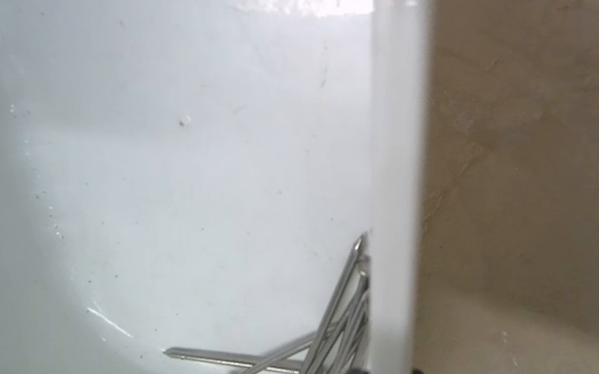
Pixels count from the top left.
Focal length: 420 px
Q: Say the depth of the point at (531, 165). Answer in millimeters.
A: Somewhere near 146 mm.
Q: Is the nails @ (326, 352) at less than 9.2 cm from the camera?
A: nope
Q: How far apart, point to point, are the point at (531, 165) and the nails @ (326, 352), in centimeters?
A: Approximately 10.0 cm.
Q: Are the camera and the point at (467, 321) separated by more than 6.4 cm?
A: yep
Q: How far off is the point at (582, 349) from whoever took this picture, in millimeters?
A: About 134 mm.
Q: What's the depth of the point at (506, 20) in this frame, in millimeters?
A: I'd say 153 mm.
